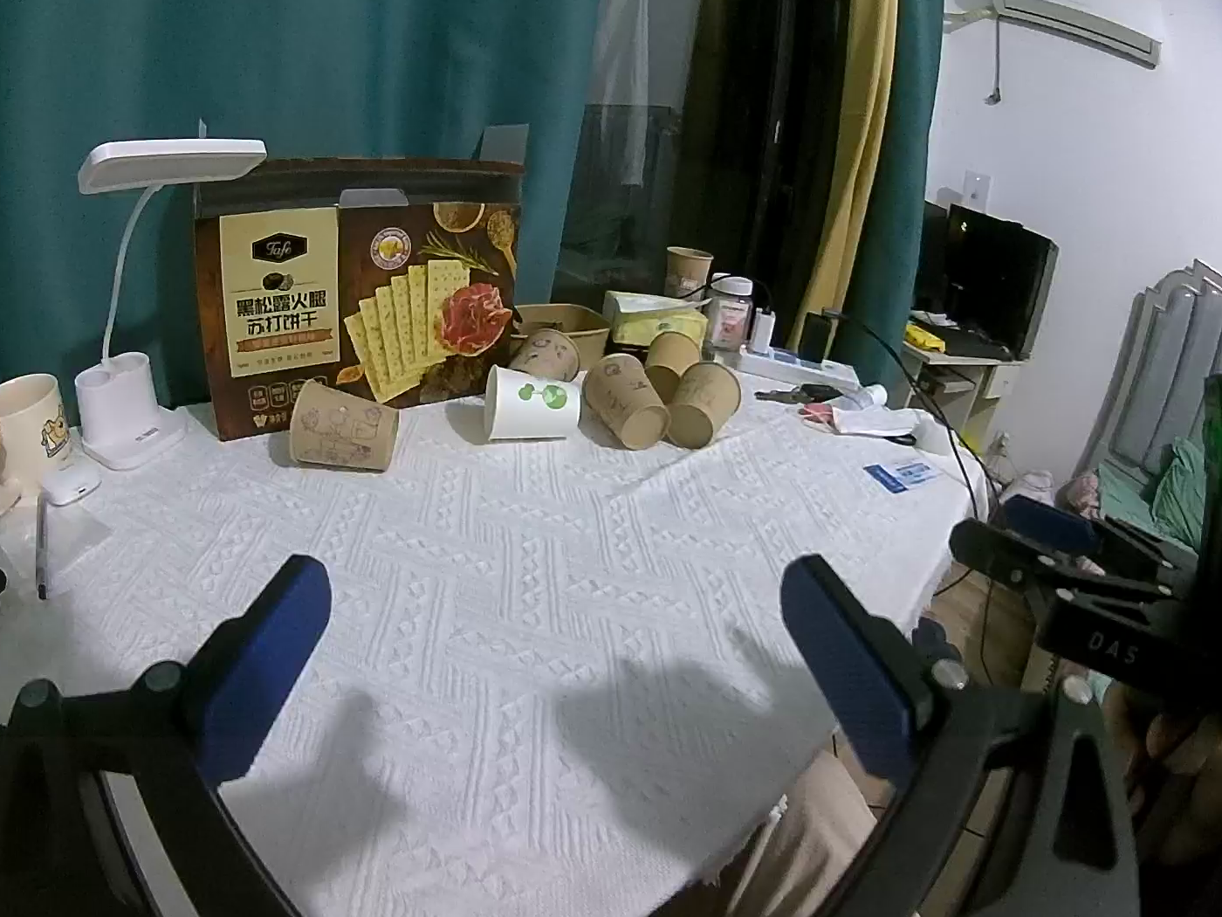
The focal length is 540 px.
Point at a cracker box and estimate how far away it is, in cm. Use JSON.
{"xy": [367, 279], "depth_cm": 47.0}
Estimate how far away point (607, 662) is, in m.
0.29
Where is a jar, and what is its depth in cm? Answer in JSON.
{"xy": [731, 294], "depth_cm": 77.1}
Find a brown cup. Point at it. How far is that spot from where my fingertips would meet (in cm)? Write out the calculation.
Where the fingertips would meet: at (552, 543), depth ≈ 13.1 cm
Brown cup: at (620, 389), depth ≈ 52.2 cm
Ahead = object depth - fingertip depth = 52.2 - 13.1 = 39.1 cm
Right of the fingertips ≈ 6.6 cm
Down from the fingertips ≈ -4.9 cm
Total distance = √(ahead² + right² + down²) = √(39.1² + 6.6² + (-4.9)²) = 40.0 cm
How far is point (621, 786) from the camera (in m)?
0.22
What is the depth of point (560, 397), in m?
0.50
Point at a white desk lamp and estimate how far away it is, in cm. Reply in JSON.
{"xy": [125, 428], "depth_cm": 39.1}
